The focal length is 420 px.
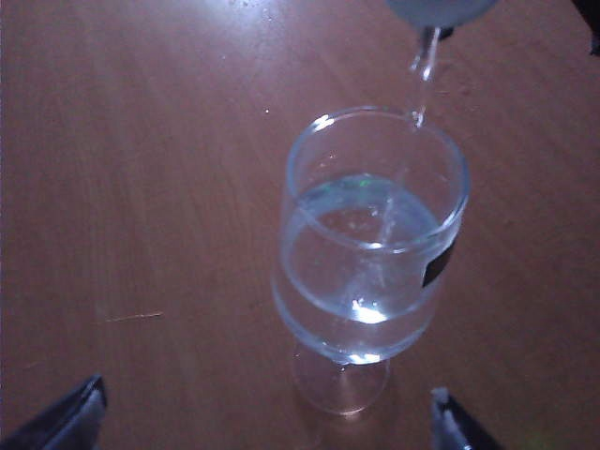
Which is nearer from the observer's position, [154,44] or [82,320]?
[82,320]

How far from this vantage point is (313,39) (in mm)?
535

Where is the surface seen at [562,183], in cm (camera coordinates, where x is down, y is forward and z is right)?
(-4.1, 40.5, 24.1)

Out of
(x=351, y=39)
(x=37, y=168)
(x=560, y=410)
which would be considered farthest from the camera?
(x=351, y=39)

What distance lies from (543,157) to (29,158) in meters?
0.52

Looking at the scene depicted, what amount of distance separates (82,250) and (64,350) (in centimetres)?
8.9

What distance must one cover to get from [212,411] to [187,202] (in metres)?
0.19

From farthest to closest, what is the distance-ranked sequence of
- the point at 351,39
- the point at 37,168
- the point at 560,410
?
the point at 351,39, the point at 37,168, the point at 560,410

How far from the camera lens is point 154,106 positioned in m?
0.48

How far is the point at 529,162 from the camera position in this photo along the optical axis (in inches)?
16.54

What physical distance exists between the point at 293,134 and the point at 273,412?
27.2cm

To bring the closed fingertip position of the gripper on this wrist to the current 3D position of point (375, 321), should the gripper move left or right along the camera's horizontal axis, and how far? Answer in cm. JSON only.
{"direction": "right", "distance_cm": 3.5}

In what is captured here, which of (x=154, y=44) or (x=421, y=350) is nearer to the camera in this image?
(x=421, y=350)

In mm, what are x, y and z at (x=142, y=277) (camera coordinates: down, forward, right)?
(44, 365, -141)

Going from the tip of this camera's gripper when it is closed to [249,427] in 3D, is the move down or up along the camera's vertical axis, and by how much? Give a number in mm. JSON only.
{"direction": "down", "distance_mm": 104}

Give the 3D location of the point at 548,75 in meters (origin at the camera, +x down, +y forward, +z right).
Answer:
(-0.172, 0.487, 0.274)

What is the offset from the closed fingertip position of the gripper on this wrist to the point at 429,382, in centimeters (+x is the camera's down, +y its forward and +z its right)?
(7.6, 21.8, 9.9)

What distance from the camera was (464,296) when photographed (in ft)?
1.14

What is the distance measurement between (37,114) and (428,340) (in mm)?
475

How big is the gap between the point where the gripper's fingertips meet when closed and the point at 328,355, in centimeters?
10.2

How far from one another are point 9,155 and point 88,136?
8.1cm

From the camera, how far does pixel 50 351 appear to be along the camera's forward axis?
0.33 m

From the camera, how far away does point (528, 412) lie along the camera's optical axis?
30.0 centimetres

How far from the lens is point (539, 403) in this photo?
303 mm

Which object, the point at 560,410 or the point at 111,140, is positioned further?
the point at 111,140

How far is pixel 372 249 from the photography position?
130 millimetres

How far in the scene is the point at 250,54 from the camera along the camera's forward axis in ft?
1.72
